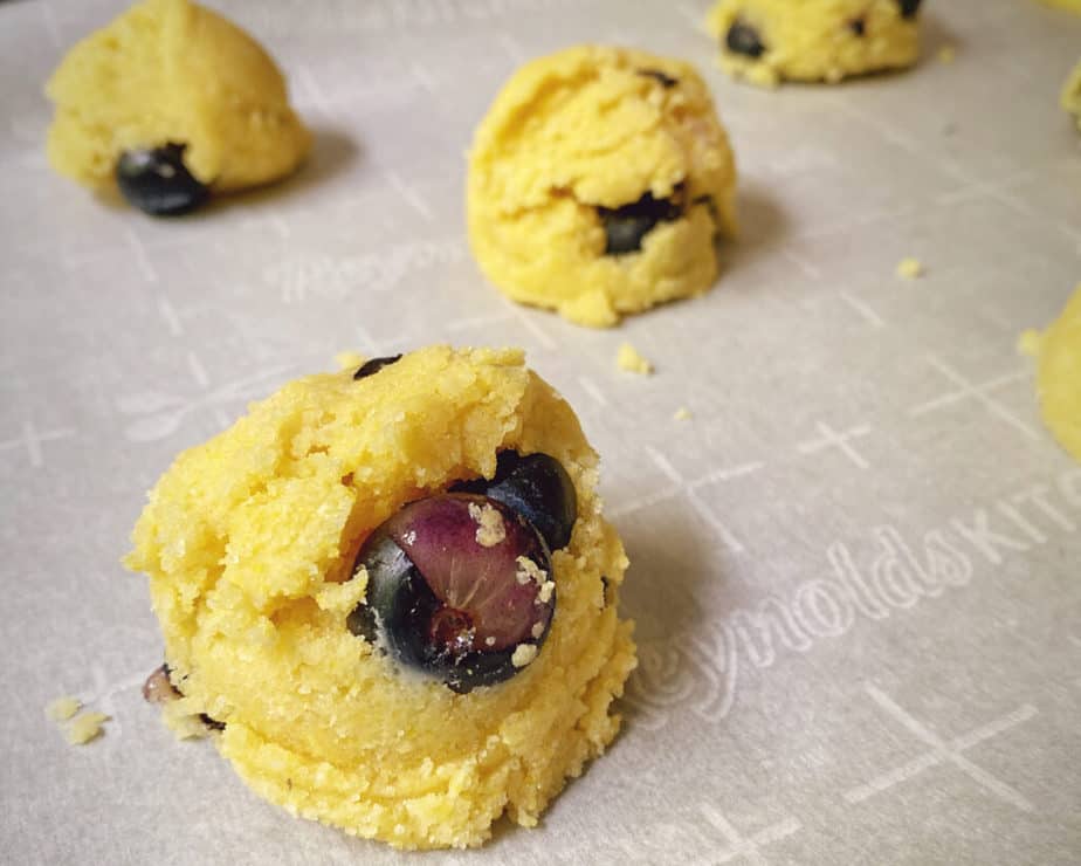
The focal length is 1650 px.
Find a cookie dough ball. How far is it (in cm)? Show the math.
Location: (393, 596)
Endpoints: (274, 396), (530, 824)
Size in the image = √((530 − 274)² + (824 − 396)²) = 499 px
Physical size ≈ 4.0 cm
Depth = focal length × physical size ÷ size in the image = 1650 × 4.0 ÷ 499 = 13.2 cm
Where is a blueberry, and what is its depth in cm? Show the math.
Location: (456, 589)
Endpoints: (360, 549), (548, 629)
Size in the image = √((548 − 360)² + (629 − 549)²) = 204 px
Physical size ≈ 1.6 cm
Depth = focal length × physical size ÷ size in the image = 1650 × 1.6 ÷ 204 = 12.9 cm
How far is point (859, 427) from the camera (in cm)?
17.9
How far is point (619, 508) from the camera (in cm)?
16.8
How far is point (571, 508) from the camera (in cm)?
14.0
